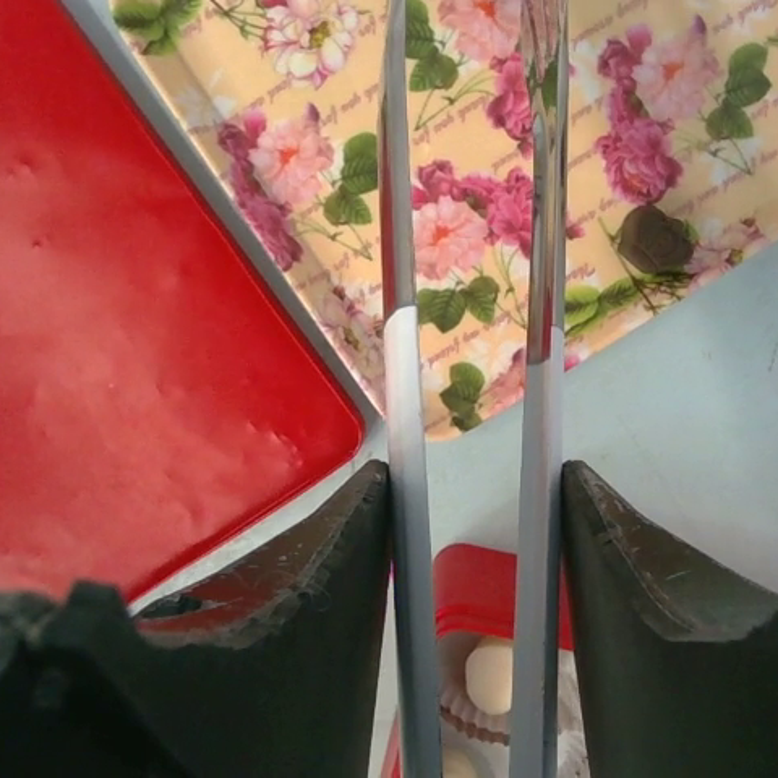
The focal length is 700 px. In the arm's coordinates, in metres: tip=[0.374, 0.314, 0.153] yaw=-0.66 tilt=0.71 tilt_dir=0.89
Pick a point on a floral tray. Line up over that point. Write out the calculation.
Floral tray: at (756, 104)
Where the gripper would land: (473, 375)
Offset right in the image ≈ 0.109 m
Offset up in the image ≈ 0.105 m
Image right, in the arm's axes = (cos(yaw), sin(yaw)) = (cos(-0.66), sin(-0.66)) = (0.790, -0.613)
Image up, in the arm's axes = (-sin(yaw), cos(yaw)) = (0.613, 0.790)
Move = offset right × image right + offset up × image up = 0.109 × (0.790, -0.613) + 0.105 × (0.613, 0.790) = (0.150, 0.016) m
Goal = tip + move = (0.374, 0.314) + (0.150, 0.016) = (0.524, 0.330) m
Length of the move = √(0.150² + 0.016²) = 0.151 m
Lined up already (within 0.02 m)? 0.151 ≥ 0.02, so no
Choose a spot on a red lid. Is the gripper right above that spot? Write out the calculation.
Red lid: at (59, 384)
Where the gripper would land: (473, 375)
Offset right in the image ≈ -0.172 m
Offset up in the image ≈ -0.003 m
Image right, in the arm's axes = (cos(yaw), sin(yaw)) = (cos(-0.66), sin(-0.66)) = (0.790, -0.613)
Image up, in the arm's axes = (-sin(yaw), cos(yaw)) = (0.613, 0.790)
Move = offset right × image right + offset up × image up = -0.172 × (0.790, -0.613) + (-0.003) × (0.613, 0.790) = (-0.138, 0.103) m
Goal = tip + move = (0.374, 0.314) + (-0.138, 0.103) = (0.236, 0.417) m
Length of the move = √((-0.138)² + 0.103²) = 0.172 m
Lined up (within 0.02 m)? 0.172 ≥ 0.02, so no
